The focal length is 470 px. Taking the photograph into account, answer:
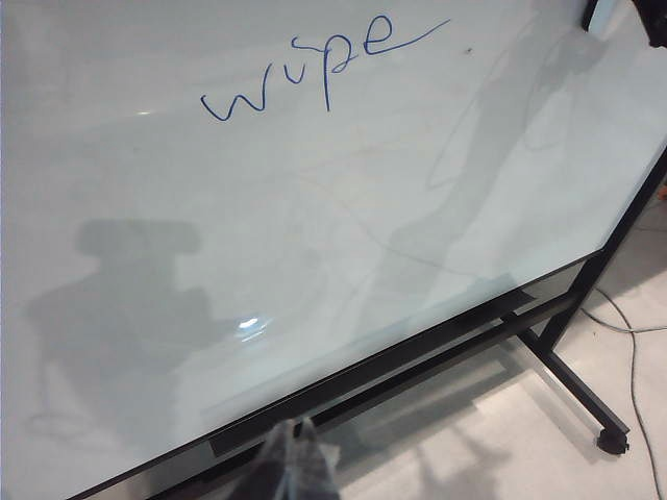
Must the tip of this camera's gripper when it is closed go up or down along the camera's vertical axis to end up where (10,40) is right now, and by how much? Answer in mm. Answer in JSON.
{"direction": "up", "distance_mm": 153}

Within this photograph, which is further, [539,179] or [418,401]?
[418,401]

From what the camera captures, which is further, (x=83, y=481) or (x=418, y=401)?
(x=418, y=401)

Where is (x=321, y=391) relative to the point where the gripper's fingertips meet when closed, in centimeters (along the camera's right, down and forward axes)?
(-1.9, 15.3, 55.0)

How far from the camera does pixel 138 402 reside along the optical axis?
18.94 inches

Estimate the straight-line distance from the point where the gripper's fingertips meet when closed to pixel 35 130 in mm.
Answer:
287

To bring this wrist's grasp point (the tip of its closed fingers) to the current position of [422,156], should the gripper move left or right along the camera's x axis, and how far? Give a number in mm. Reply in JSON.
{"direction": "right", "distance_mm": 92}

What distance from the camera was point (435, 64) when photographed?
1.387 ft

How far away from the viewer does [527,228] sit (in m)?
0.716

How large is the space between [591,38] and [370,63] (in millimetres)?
289

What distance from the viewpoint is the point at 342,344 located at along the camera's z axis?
0.631 m

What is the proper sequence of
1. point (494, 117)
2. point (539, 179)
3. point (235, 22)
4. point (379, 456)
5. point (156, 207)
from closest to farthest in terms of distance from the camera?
1. point (235, 22)
2. point (156, 207)
3. point (494, 117)
4. point (539, 179)
5. point (379, 456)

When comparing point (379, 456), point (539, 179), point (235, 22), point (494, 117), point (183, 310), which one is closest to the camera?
point (235, 22)

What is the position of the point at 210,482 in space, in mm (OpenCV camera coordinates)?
(-167, 293, 602)

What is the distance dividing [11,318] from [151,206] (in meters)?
0.132

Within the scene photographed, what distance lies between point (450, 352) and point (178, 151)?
2.016 ft

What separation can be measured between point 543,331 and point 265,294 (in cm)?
100.6

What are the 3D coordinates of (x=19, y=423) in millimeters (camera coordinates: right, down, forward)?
(-282, 150, 413)

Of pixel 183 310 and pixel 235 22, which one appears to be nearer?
pixel 235 22

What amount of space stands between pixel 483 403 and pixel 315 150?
1.068m

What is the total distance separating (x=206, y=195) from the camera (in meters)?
0.380

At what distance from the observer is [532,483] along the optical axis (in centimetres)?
113.4

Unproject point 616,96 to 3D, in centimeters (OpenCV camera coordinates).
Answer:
(35.6, -20.2, 61.8)

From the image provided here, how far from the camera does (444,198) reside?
0.554m

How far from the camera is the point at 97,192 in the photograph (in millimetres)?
333

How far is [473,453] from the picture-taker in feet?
3.849

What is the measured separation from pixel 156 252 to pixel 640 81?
2.084 feet
